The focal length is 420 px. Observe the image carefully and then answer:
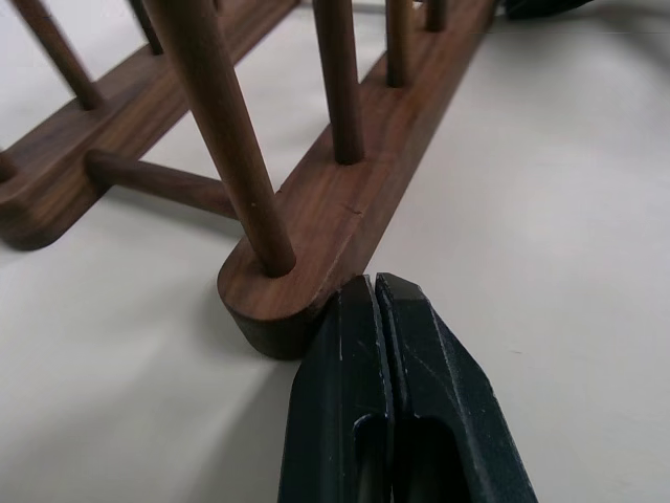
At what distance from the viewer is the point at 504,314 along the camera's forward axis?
0.313 feet

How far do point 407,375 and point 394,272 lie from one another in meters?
0.046

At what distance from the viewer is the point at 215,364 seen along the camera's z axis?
9.6cm

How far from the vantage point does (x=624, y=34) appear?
0.521ft

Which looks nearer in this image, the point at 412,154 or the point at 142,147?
the point at 412,154

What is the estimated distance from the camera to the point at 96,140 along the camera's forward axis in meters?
0.137

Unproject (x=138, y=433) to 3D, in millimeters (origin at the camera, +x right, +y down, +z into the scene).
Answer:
(-42, 38, 88)

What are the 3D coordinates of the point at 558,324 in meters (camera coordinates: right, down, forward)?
(0.051, 0.016, 0.093)

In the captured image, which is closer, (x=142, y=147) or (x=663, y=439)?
(x=663, y=439)

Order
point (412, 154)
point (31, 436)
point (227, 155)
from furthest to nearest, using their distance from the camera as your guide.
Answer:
point (412, 154) → point (31, 436) → point (227, 155)

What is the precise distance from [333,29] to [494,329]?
0.074 meters

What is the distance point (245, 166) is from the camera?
2.72 inches

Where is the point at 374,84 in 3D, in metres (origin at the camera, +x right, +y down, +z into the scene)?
(0.013, -0.054, 0.131)

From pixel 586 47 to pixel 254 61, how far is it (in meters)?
0.137

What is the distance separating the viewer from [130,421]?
89mm

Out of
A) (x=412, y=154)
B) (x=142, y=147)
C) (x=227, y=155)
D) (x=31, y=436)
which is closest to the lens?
(x=227, y=155)

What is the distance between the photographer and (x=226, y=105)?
62mm

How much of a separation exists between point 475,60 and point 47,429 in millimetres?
181

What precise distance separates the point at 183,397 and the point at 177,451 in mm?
11

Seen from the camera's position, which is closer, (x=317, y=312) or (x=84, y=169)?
(x=317, y=312)

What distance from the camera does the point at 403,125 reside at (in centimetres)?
11.6

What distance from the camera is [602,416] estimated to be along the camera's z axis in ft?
0.264

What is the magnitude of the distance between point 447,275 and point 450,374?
0.140ft
